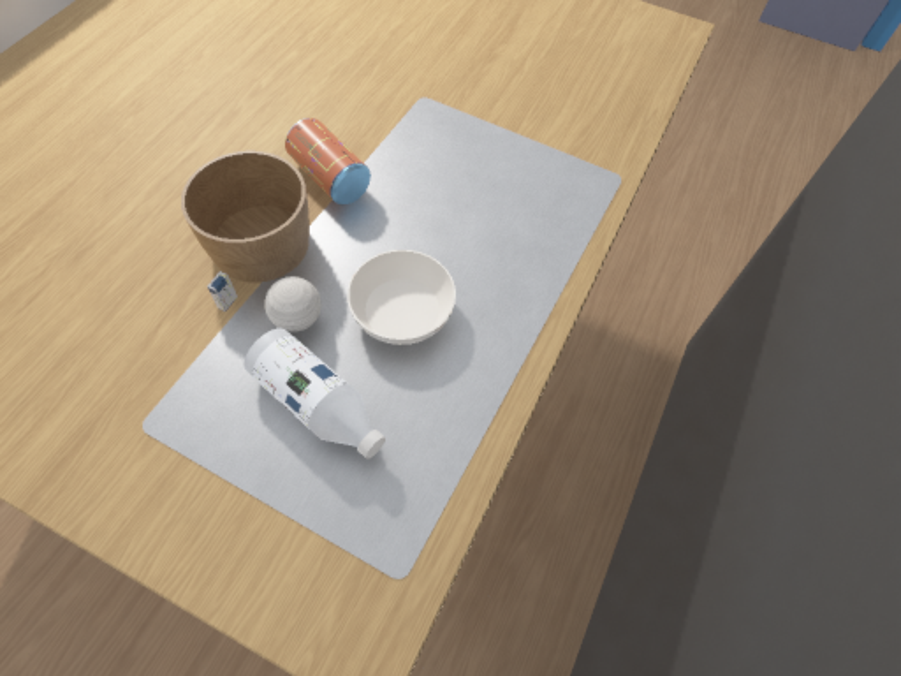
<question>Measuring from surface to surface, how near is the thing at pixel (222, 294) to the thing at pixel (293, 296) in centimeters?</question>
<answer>5 cm</answer>
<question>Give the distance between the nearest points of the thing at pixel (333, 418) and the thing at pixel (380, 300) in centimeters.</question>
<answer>6 cm</answer>
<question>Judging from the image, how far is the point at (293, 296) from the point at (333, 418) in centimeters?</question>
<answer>16 cm</answer>
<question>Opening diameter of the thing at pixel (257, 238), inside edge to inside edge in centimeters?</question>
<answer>14 cm</answer>
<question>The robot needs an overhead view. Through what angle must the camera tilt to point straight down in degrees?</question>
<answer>30°</answer>
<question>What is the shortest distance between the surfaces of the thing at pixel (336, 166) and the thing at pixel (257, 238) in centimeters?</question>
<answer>4 cm</answer>
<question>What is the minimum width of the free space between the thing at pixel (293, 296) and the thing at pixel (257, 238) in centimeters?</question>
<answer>3 cm</answer>
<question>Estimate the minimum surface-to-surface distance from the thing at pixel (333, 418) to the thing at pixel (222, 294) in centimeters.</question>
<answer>10 cm</answer>
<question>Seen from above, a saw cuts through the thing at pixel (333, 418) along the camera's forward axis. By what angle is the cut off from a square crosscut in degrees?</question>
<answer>41°</answer>
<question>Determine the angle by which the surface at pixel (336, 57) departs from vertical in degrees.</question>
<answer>90°</answer>
